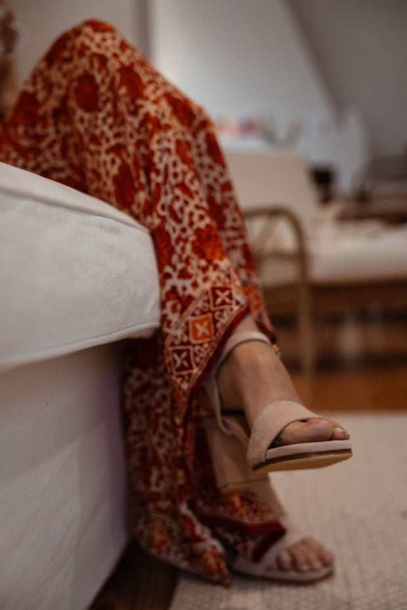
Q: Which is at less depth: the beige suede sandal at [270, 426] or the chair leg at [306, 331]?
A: beige suede sandal
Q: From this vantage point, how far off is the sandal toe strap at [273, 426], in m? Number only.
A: 1.009
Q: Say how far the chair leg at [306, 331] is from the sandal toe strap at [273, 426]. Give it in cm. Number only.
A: 157.0
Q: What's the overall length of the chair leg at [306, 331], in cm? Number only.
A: 28.2
